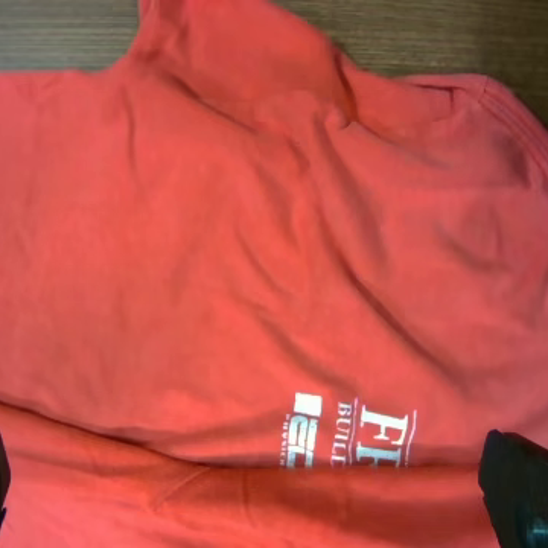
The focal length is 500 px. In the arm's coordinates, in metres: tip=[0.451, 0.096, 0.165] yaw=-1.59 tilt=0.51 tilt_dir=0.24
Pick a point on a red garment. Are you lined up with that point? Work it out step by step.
Red garment: at (209, 261)
Where the gripper would land: (300, 356)
Error right in the image ≈ -0.051 m
Error up in the image ≈ 0.052 m
Image right, in the arm's axes = (cos(yaw), sin(yaw)) = (cos(-1.59), sin(-1.59)) = (-0.019, -1.000)
Image up, in the arm's axes = (-sin(yaw), cos(yaw)) = (1.000, -0.019)
Move = error right × image right + error up × image up = -0.051 × (-0.019, -1.000) + 0.052 × (1.000, -0.019) = (0.053, 0.050) m
New position = tip + move = (0.451, 0.096) + (0.053, 0.050) = (0.504, 0.146) m
Length of the move = √(0.053² + 0.050²) = 0.073 m
Lined up (within 0.02 m)? 0.073 ≥ 0.02, so no
